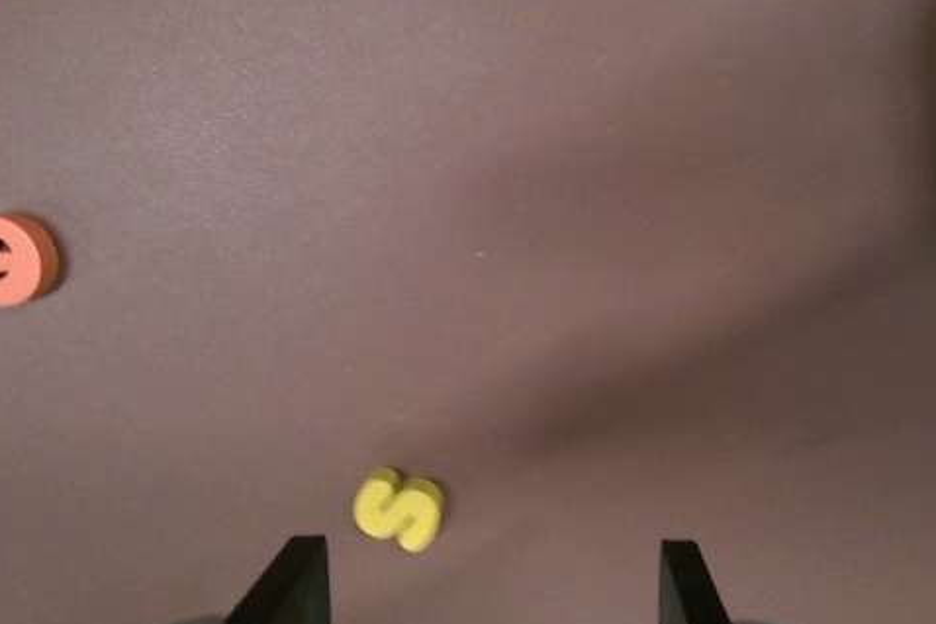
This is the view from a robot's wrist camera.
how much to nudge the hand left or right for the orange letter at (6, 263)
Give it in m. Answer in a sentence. Relative to the jaws, the side-to-side position of the orange letter at (6, 263) is 0.139 m to the left.
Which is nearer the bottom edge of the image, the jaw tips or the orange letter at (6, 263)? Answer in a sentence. The jaw tips are nearer the bottom of the image than the orange letter at (6, 263).
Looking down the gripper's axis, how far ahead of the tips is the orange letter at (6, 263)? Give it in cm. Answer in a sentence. To be level with the orange letter at (6, 263), the gripper must still advance 5.3 cm.
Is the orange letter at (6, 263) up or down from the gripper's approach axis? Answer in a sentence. In the gripper's own frame, pointing straight at the orange letter at (6, 263) requires the gripper to move up.
